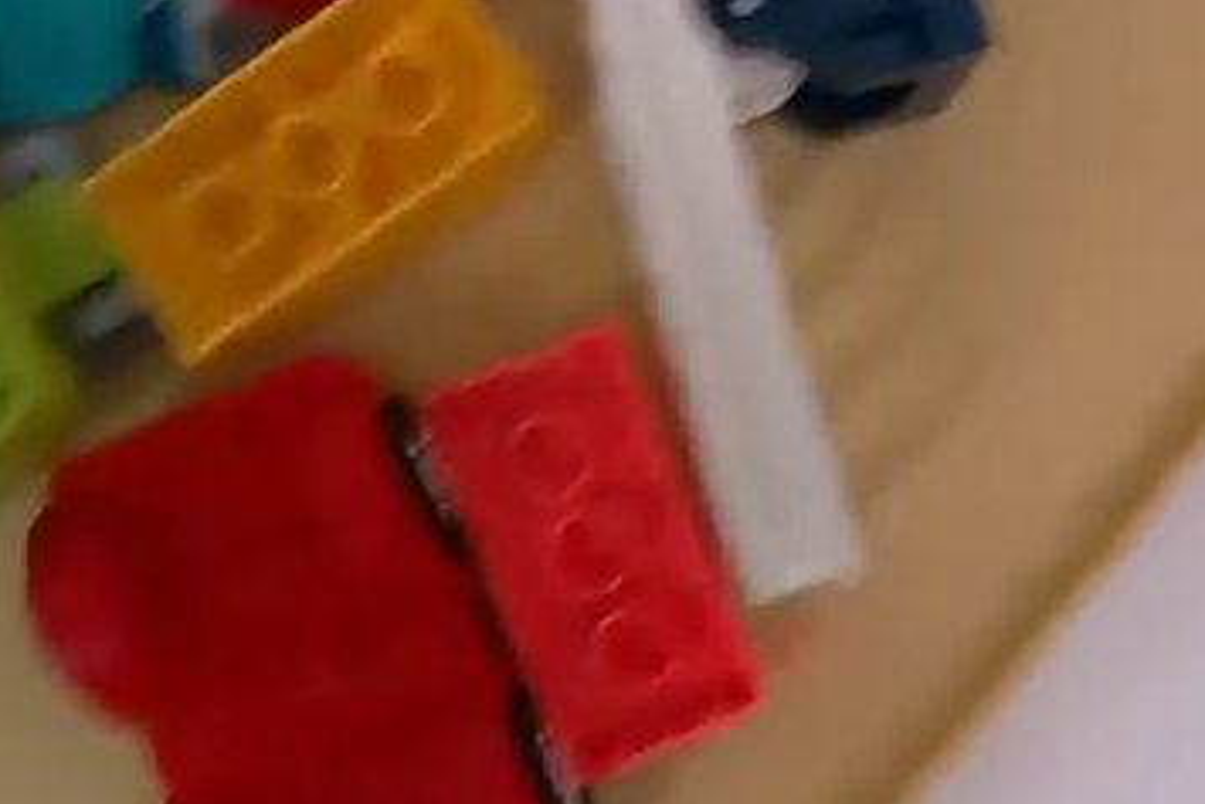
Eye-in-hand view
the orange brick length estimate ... 65 mm
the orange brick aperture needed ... 34 mm
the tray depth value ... 211 mm
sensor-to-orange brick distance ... 194 mm
